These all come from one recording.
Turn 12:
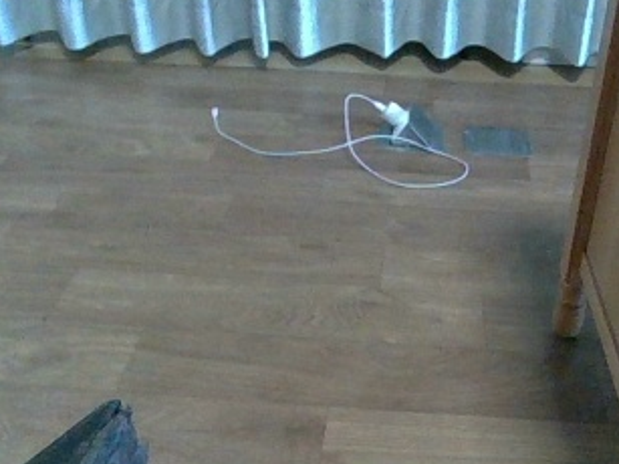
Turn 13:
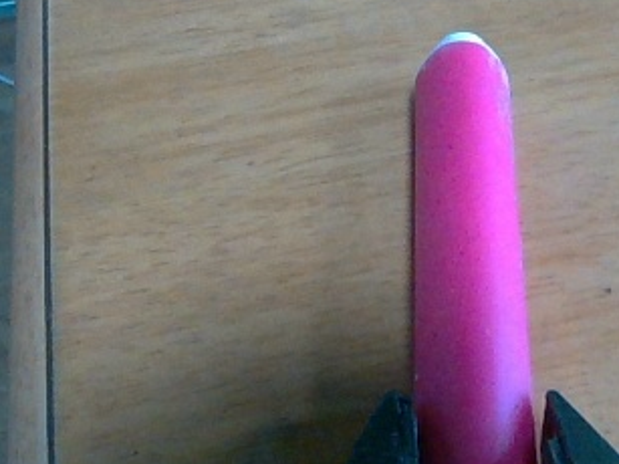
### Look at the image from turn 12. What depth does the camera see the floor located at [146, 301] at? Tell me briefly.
Maybe 103.9 centimeters.

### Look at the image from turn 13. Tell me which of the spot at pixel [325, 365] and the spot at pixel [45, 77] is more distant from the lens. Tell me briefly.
The spot at pixel [45, 77] sits farther back.

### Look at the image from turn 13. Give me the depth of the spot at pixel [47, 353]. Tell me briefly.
Maybe 12.6 centimeters.

